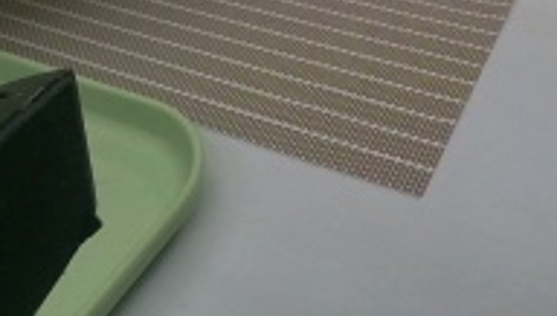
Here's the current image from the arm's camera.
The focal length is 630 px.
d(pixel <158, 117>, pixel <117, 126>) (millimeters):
17
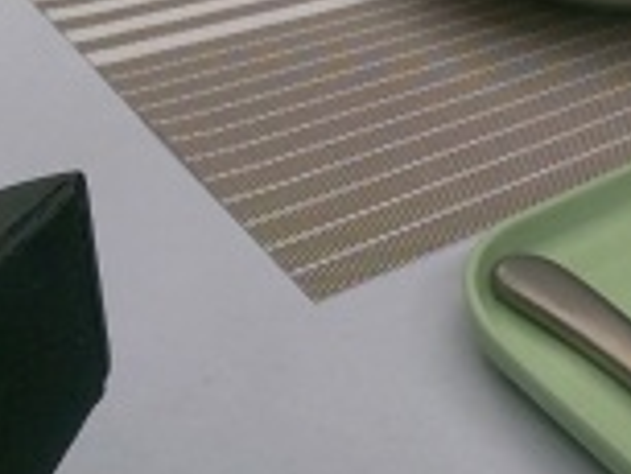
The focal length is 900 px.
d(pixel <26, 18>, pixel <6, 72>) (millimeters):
48
